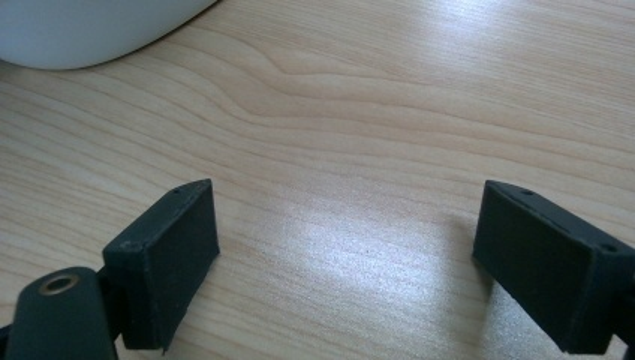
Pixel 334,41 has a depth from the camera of 14.6 centimetres.
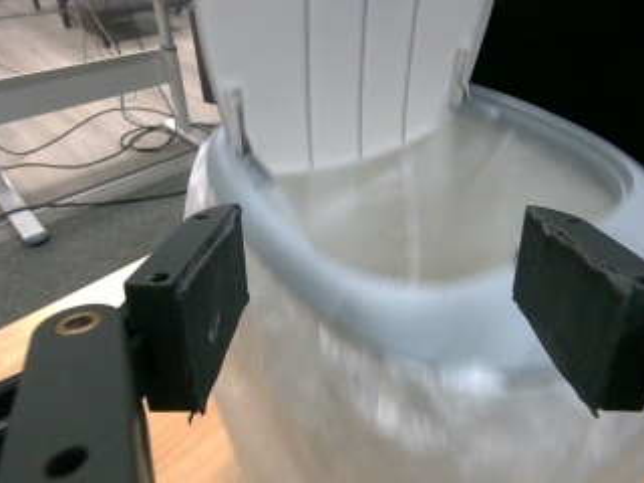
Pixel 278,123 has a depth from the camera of 21.5 centimetres.
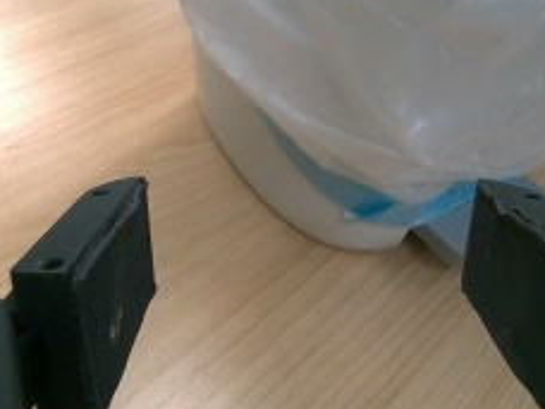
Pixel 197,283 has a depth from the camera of 24.1 centimetres.
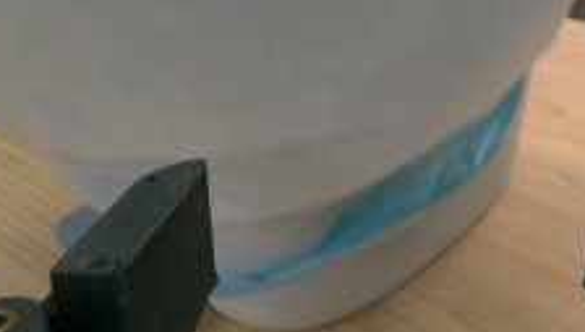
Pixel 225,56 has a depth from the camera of 11.5 centimetres.
